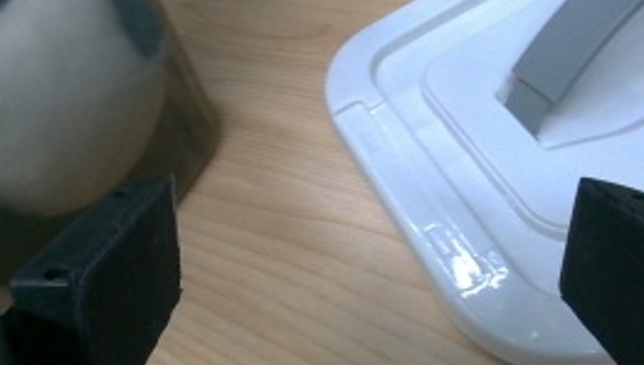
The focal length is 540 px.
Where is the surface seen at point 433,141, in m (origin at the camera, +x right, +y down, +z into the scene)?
(0.043, -0.016, 0.211)

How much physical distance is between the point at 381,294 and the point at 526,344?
0.051 m

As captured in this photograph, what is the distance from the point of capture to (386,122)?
0.220 meters

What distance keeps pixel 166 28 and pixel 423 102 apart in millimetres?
105

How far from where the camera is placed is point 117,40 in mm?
178

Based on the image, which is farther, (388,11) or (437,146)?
(388,11)

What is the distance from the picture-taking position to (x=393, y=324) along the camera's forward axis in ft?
0.607

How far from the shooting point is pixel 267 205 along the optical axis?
0.734 feet

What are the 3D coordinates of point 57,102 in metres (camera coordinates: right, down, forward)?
(-0.082, -0.025, 0.166)

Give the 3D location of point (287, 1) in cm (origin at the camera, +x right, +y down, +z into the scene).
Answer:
(-1.9, -9.9, 29.1)

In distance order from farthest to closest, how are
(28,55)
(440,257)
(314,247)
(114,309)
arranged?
(314,247) → (440,257) → (28,55) → (114,309)

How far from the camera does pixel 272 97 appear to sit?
25.6 centimetres

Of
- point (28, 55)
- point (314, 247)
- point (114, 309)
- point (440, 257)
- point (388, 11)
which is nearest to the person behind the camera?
point (114, 309)

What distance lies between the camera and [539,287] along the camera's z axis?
171 millimetres

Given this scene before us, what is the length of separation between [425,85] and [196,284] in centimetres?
12.5

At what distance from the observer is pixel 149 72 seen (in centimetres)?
19.3

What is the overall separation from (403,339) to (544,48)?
115mm

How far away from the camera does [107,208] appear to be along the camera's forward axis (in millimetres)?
85

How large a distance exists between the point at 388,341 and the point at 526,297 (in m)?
0.047

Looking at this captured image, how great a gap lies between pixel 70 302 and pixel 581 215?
8.1 cm

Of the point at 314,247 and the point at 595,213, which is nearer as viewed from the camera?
the point at 595,213

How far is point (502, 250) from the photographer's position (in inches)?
7.09

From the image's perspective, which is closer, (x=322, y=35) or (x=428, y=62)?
(x=428, y=62)
